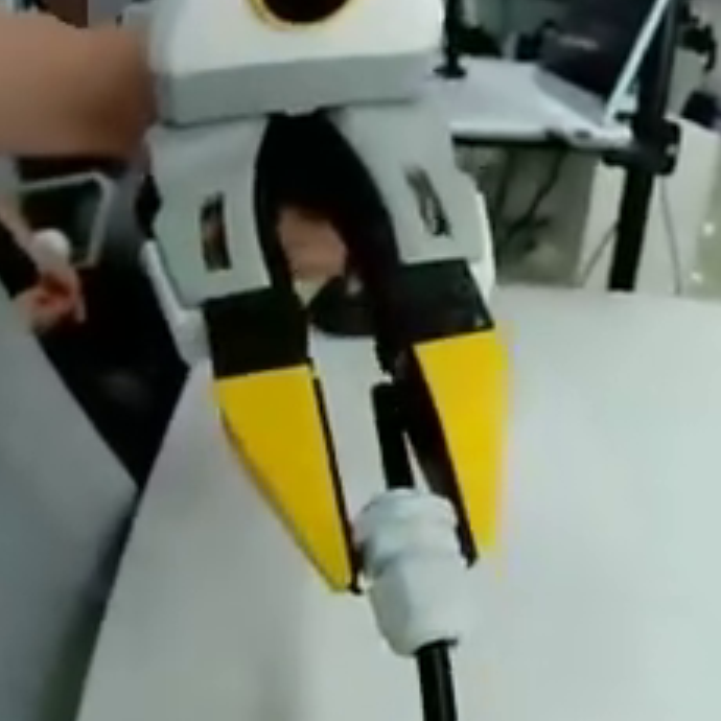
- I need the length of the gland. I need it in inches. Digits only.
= 1.2
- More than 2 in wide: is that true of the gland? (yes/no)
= no
